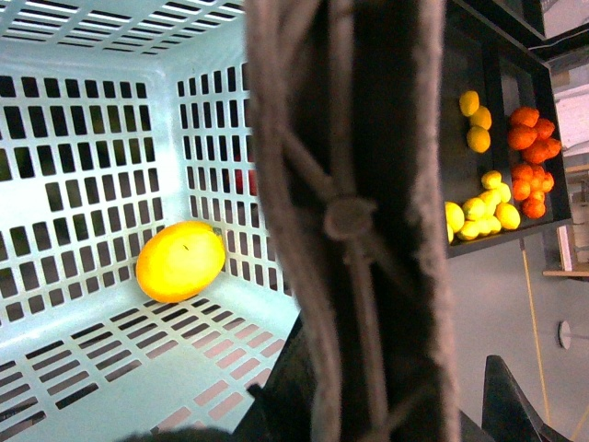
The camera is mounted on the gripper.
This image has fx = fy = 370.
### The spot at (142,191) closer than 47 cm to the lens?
yep

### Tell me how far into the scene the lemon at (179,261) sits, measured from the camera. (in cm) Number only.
30.6

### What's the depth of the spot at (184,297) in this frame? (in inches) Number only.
12.5

